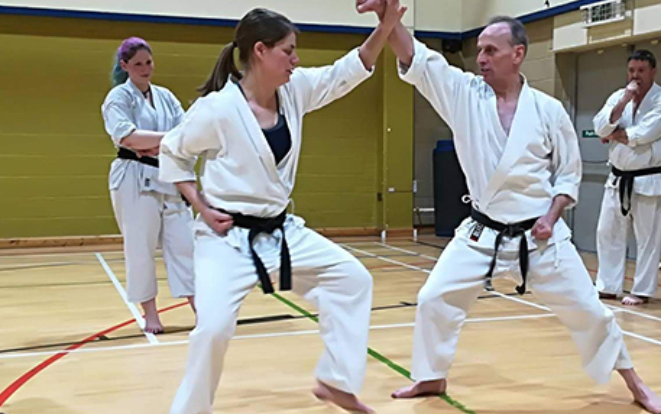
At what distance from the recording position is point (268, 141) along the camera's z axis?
2.83m

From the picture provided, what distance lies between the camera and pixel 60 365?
13.0 ft

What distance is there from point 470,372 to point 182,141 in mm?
1743

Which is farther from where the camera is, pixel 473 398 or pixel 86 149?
pixel 86 149

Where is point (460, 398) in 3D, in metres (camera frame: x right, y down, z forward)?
(0.54, 0.79, 3.30)

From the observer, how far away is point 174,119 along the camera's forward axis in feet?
15.5

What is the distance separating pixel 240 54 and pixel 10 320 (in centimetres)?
306

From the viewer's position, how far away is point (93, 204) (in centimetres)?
959

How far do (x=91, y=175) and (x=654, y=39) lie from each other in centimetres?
622

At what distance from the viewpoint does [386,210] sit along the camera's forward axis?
10.3 meters

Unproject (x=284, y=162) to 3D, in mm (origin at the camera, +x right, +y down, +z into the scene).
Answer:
(-160, -153, 2885)

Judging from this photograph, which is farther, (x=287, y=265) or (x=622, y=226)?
(x=622, y=226)

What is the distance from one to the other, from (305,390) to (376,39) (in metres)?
1.50

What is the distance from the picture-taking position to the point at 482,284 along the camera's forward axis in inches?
123

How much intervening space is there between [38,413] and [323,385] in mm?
1131

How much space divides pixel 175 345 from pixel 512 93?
7.36 ft

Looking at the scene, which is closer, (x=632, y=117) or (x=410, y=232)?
(x=632, y=117)

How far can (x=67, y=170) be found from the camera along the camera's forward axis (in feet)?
31.1

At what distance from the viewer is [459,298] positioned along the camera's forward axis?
3122 mm

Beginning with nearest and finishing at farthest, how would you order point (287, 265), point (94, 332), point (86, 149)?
1. point (287, 265)
2. point (94, 332)
3. point (86, 149)

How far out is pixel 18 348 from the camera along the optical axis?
4.37 m

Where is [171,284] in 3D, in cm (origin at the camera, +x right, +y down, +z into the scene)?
(-91, 45, 473)

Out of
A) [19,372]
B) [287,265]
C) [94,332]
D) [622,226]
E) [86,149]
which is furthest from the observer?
[86,149]
